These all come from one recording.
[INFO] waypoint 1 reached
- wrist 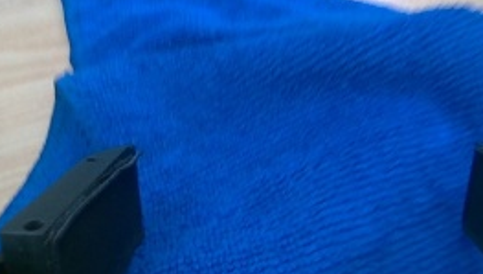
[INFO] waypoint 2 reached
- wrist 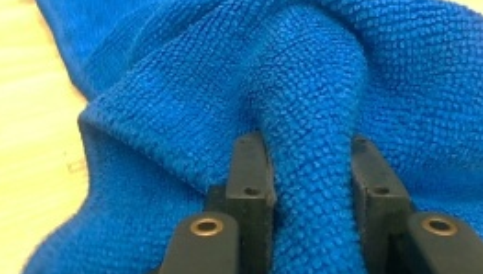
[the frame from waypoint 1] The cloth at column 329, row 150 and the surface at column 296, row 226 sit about 2.8 cm from each other.
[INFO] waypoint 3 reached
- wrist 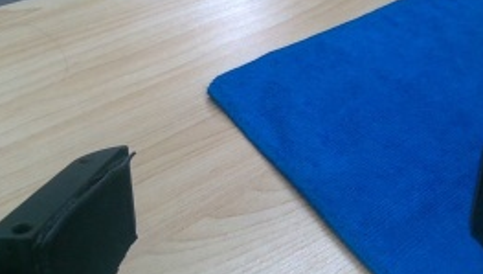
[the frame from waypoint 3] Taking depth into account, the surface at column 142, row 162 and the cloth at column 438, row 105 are 20.0 cm apart.
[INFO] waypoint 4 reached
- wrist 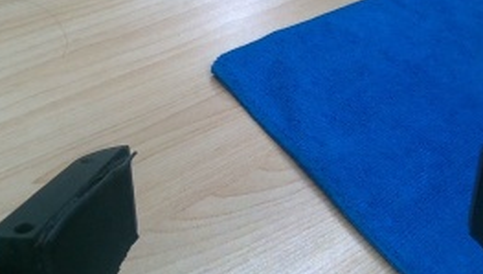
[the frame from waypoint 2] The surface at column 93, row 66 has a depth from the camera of 13.9 cm.
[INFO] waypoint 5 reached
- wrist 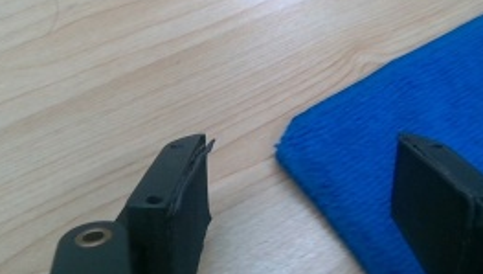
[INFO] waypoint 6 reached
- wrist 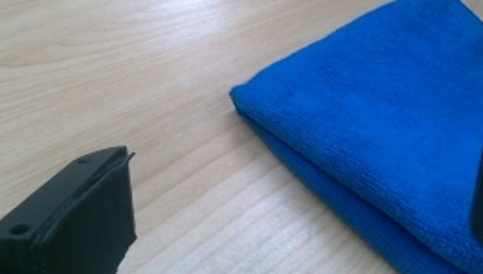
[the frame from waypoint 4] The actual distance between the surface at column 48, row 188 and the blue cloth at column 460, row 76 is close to 27.7 cm.
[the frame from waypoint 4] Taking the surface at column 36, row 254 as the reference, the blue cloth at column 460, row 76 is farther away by 21.0 cm.
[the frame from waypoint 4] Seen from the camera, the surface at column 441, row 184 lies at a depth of 21.7 cm.
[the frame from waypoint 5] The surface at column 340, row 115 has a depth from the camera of 13.7 cm.
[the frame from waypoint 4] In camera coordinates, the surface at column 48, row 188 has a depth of 7.6 cm.
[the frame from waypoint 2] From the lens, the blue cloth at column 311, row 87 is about 9.3 cm away.
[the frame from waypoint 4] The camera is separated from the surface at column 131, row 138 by 22.4 cm.
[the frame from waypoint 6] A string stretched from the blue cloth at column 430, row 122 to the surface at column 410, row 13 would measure 7.1 cm.
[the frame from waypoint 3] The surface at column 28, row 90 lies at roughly 26.0 cm from the camera.
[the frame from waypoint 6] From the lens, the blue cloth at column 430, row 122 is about 18.7 cm away.
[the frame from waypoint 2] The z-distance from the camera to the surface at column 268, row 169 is 8.6 cm.
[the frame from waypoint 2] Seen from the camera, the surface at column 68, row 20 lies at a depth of 16.0 cm.
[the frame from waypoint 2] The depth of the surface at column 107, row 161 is 10.9 cm.
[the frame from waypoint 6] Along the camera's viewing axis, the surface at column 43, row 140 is 18.5 cm out.
